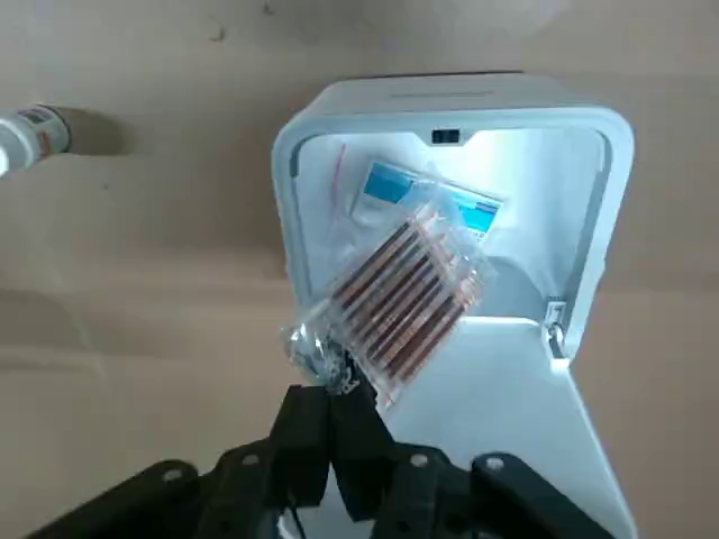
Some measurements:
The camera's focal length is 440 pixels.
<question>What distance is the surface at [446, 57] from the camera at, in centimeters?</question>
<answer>about 26.2 centimeters</answer>
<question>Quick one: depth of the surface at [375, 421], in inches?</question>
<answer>about 4.8 inches</answer>
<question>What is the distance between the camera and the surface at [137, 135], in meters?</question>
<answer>about 0.304 meters</answer>
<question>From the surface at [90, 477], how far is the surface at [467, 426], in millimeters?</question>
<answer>about 582 millimeters</answer>
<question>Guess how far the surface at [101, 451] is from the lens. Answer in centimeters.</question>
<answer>about 52.8 centimeters</answer>
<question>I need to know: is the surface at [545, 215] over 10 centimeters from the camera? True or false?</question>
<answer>true</answer>
